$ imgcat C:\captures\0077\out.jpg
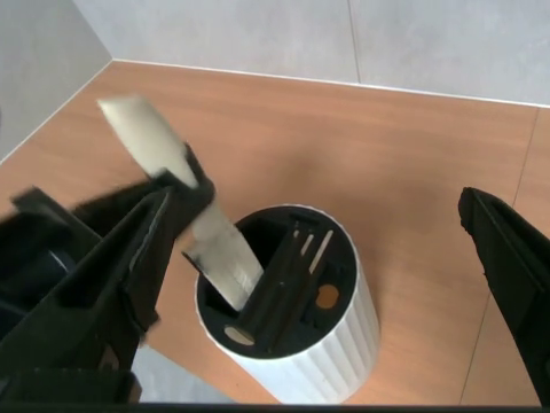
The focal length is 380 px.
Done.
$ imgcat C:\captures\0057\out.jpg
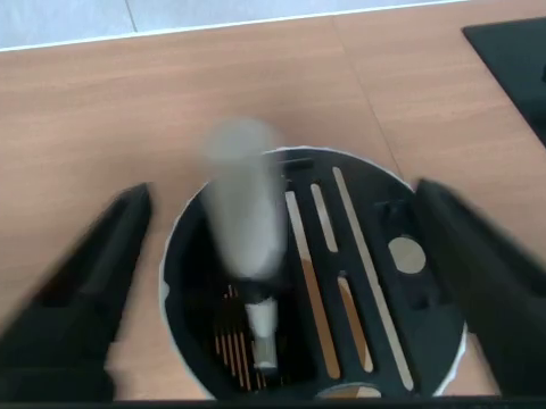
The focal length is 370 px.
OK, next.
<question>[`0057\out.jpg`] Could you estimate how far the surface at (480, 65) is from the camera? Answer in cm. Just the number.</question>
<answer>53.4</answer>
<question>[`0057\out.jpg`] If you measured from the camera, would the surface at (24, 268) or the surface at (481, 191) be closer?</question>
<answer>surface at (24, 268)</answer>
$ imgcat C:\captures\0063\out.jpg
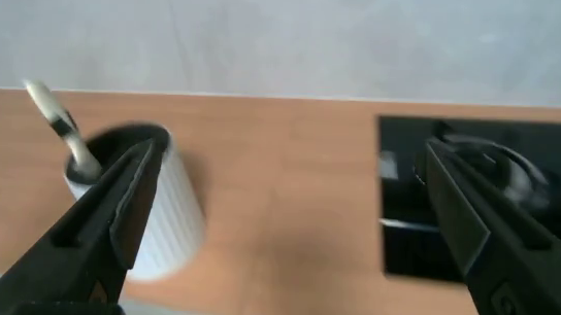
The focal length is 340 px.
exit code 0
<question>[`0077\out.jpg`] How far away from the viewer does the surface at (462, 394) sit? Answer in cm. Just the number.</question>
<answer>39.8</answer>
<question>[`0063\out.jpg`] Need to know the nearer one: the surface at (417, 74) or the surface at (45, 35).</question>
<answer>surface at (417, 74)</answer>
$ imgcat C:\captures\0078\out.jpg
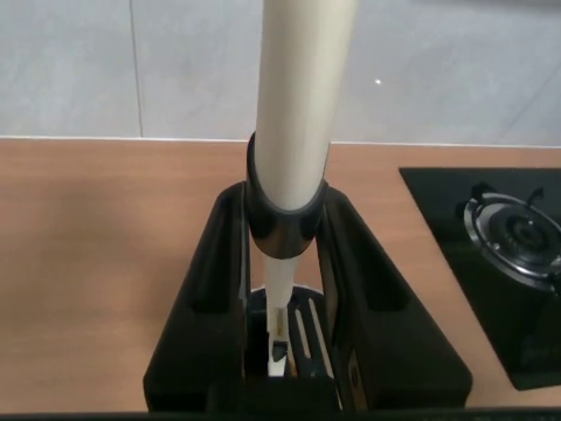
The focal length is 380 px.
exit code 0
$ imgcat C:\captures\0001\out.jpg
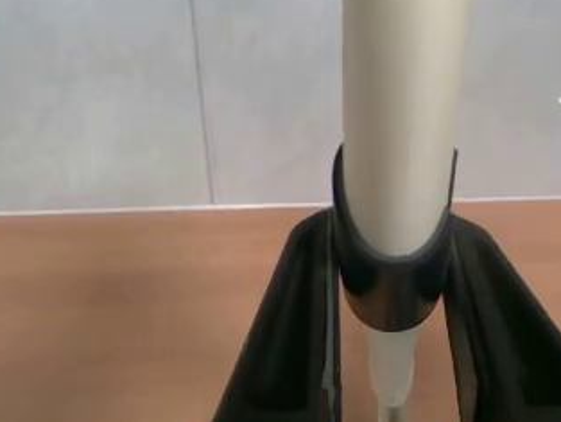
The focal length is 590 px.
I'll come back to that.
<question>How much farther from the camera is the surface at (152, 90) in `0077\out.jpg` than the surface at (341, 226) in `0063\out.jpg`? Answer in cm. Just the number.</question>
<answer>42.7</answer>
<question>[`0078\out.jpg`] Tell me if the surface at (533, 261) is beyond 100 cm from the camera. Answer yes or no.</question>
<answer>no</answer>
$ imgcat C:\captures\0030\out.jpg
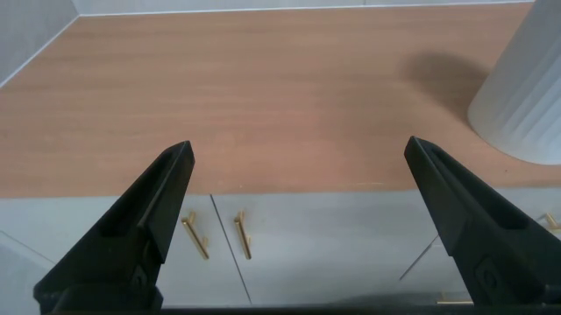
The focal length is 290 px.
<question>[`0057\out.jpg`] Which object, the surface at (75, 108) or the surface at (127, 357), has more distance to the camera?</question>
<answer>surface at (75, 108)</answer>
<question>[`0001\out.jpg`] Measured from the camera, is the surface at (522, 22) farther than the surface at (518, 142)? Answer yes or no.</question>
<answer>no</answer>
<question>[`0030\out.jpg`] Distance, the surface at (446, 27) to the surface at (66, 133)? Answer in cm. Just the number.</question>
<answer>78.4</answer>
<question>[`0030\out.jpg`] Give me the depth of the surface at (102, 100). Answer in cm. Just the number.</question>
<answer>48.7</answer>
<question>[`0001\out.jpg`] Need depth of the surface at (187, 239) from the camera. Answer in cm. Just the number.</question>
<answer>66.2</answer>
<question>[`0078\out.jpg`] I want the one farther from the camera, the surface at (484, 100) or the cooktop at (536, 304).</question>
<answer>surface at (484, 100)</answer>
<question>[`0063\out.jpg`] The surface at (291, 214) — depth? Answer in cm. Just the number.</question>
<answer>58.3</answer>
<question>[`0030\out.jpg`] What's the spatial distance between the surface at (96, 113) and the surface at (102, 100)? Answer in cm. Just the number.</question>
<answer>3.2</answer>
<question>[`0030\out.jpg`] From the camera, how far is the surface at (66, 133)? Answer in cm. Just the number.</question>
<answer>43.8</answer>
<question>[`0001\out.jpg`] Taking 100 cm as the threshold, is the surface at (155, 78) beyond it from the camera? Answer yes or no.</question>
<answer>no</answer>
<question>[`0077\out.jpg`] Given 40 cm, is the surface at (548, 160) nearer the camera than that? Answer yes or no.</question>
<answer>no</answer>
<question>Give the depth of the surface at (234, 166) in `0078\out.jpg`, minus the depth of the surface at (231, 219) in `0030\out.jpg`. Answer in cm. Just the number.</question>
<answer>22.3</answer>
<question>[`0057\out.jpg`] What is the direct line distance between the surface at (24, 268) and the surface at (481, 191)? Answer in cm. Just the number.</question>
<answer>49.4</answer>
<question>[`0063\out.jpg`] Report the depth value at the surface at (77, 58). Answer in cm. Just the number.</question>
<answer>94.0</answer>
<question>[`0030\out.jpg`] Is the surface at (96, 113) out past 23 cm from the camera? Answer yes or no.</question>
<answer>yes</answer>
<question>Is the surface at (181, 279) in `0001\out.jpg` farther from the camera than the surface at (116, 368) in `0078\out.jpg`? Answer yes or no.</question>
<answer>yes</answer>
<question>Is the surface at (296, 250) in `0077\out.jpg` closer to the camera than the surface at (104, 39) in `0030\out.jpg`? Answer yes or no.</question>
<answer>yes</answer>
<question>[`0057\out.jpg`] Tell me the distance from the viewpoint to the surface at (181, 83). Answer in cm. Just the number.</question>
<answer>47.7</answer>
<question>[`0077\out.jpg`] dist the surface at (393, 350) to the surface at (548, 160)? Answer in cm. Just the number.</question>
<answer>36.5</answer>
